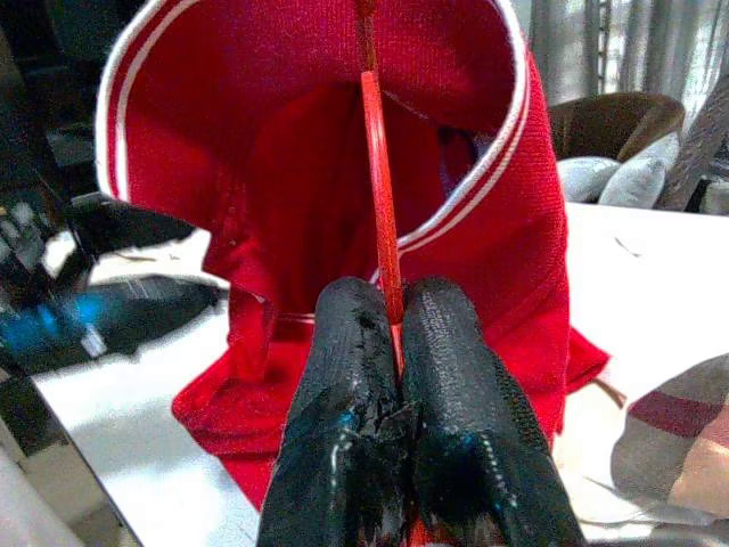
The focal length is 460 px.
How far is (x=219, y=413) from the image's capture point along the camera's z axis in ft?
0.87

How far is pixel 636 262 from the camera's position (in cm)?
43.6

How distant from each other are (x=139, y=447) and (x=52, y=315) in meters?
0.19

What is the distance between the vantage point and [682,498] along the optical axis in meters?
0.18

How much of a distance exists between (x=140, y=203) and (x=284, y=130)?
0.07m

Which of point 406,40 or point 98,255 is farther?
point 98,255

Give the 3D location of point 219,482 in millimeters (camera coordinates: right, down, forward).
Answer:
(-96, 138, 290)

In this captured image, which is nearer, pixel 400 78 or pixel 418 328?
pixel 418 328

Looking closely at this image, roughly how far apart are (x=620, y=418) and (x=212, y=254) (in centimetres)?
24.4

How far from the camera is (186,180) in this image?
0.595 ft

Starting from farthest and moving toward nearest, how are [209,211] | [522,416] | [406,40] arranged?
1. [209,211]
2. [406,40]
3. [522,416]

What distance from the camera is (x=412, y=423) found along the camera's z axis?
0.200 ft

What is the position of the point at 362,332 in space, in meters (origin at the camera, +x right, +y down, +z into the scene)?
(-0.001, 0.010, 0.071)

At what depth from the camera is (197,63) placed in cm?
16.1

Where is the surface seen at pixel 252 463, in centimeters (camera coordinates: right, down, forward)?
(-7.0, 11.8, 27.3)

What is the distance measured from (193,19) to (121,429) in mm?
318

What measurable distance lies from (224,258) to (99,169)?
0.198 feet

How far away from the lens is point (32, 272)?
0.610ft

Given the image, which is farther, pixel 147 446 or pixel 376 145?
pixel 147 446

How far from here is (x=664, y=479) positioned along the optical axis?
19.2 centimetres

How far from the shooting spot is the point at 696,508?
0.18 metres

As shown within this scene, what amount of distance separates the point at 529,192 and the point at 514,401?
0.09 meters

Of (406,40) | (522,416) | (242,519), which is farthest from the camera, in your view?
(242,519)
